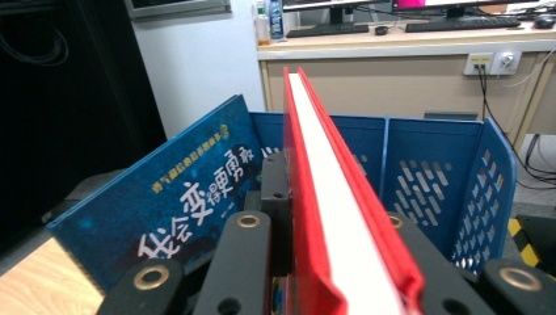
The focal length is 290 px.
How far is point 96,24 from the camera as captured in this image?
1.322 m

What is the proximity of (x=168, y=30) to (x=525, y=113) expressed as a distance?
176.2 centimetres

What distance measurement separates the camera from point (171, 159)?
8.93 inches

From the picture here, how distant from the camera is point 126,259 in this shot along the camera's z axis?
19.0 cm

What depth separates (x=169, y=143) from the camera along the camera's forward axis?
0.227 meters

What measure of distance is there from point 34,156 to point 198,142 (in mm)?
1631

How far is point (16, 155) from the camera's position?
1.336m

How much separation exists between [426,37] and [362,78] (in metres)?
0.309

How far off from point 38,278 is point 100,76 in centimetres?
120.6

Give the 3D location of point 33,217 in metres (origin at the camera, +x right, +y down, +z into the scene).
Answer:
(-1.278, 0.313, 1.482)

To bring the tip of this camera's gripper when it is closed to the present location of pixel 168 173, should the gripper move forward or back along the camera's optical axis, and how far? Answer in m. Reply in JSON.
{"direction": "forward", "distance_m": 0.111}

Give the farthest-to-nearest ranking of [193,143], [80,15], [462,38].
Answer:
[80,15] → [462,38] → [193,143]

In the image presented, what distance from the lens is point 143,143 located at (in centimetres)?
166.3

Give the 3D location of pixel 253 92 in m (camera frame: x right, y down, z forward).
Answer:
(-0.129, -0.360, 1.578)

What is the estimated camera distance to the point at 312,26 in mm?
1809

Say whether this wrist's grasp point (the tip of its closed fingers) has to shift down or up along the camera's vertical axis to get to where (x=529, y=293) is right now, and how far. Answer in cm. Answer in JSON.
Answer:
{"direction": "down", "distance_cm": 1.8}

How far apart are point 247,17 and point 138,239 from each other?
138.9 centimetres

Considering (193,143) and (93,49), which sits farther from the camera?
(93,49)

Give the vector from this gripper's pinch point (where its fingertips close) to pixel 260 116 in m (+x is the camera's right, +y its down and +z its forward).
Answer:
(-0.028, -0.055, 0.220)

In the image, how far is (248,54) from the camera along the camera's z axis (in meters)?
1.470

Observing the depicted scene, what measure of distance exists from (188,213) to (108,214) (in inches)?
2.70

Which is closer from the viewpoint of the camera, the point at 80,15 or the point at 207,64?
the point at 80,15

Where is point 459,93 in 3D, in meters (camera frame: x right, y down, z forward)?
(0.802, -0.280, 1.241)

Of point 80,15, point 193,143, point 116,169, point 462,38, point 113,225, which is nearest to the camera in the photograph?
point 113,225

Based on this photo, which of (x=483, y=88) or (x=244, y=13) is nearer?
(x=483, y=88)

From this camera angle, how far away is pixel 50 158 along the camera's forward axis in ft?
4.910

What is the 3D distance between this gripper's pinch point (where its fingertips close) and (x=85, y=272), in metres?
0.149
